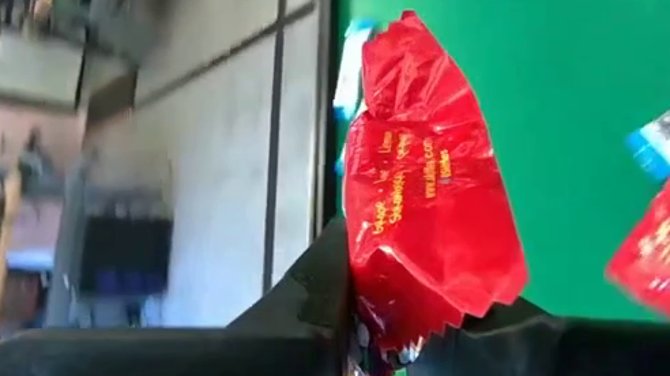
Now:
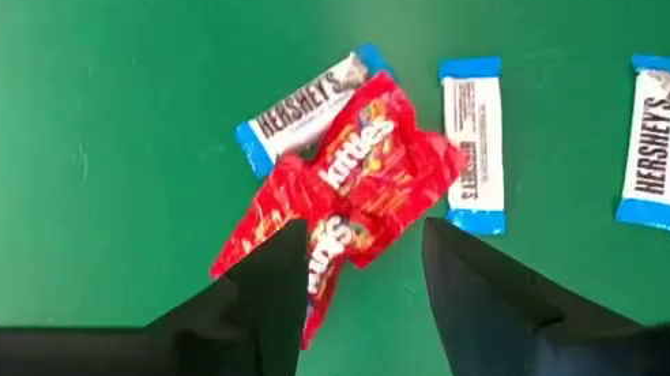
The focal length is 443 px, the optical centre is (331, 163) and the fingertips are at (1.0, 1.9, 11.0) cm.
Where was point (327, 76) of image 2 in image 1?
out of view
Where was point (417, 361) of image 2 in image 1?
out of view
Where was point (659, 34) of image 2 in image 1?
out of view
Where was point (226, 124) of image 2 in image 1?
[617, 132]
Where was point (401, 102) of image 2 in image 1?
out of view
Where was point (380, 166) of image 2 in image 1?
out of view
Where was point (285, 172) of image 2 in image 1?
out of view
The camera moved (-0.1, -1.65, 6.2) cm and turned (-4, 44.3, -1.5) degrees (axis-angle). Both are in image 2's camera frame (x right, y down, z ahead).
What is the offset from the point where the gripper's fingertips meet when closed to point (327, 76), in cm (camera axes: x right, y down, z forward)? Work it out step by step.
In image 1: out of view, so can't triangulate
Depth ≈ 24.6 cm
Right of the camera = (x − centre x) × depth ÷ focal length = (327 − 331) × 24.6 ÷ 443 = -0.2 cm
Down from the camera = (y − centre y) × depth ÷ focal length = (76 − 163) × 24.6 ÷ 443 = -4.8 cm
Offset = (right, down, depth) − fingertips = (-0.2, -4.8, 24.6) − (1.0, 1.9, 11.0) = (-1.2, -6.7, 13.6) cm
If I closed now, would that point be between the fingertips? no
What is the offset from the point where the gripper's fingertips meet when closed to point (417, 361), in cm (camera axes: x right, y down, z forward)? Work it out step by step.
In image 1: out of view, so can't triangulate
Depth ≈ 23.4 cm
Right of the camera ≈ 4.6 cm
Down from the camera ≈ 10.6 cm
Offset = (right, down, depth) − fingertips = (4.6, 10.6, 23.4) − (1.0, 1.9, 11.0) = (3.6, 8.7, 12.4) cm
If I closed now, would that point be between the fingertips? no
